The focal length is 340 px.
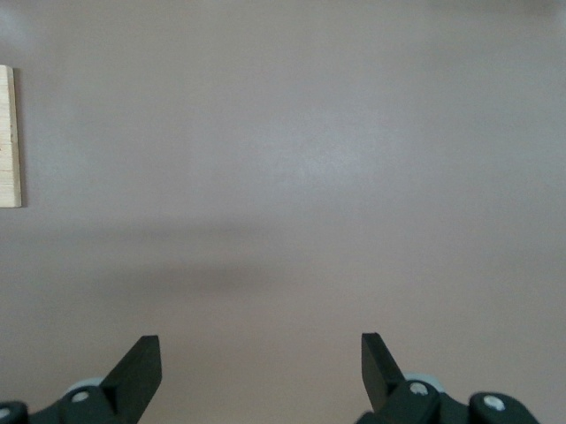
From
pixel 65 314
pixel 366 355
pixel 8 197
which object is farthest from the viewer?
pixel 65 314

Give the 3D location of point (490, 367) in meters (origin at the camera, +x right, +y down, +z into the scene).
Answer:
(0.411, 0.310, 0.679)

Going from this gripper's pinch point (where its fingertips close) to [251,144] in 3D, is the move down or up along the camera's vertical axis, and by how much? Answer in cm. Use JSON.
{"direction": "up", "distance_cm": 18.4}

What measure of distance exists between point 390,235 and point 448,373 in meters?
0.31

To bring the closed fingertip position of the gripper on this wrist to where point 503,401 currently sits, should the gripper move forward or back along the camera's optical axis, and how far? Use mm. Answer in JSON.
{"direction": "back", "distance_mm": 70}

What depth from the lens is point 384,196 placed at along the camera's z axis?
636 millimetres

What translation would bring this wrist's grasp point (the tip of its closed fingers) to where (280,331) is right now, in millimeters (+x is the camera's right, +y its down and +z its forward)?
(3, 166, 487)

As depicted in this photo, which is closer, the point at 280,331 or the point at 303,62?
the point at 303,62

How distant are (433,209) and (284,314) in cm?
34.5

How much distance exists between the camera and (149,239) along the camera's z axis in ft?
2.04

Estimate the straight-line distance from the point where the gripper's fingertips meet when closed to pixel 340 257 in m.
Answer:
0.49

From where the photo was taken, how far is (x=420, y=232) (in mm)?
646

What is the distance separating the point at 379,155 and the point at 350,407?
495mm

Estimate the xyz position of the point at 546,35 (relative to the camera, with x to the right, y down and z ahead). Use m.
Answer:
(0.479, -0.326, 0.622)

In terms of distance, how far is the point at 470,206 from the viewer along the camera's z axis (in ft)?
2.12

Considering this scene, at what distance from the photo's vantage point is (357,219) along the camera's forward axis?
2.091 feet

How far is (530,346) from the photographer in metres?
0.68

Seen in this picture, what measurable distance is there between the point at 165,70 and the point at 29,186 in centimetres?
31.7

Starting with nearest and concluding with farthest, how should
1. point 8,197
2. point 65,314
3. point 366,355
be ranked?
point 366,355 < point 8,197 < point 65,314

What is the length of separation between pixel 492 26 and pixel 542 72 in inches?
5.09

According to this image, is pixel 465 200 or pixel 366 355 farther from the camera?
pixel 465 200

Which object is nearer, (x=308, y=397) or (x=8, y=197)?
(x=8, y=197)

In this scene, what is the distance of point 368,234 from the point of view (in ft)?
2.10

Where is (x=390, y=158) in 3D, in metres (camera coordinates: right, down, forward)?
(0.194, -0.101, 0.630)

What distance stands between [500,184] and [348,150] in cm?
29.9

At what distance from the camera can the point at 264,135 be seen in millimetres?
614

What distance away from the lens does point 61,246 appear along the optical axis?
2.013 feet
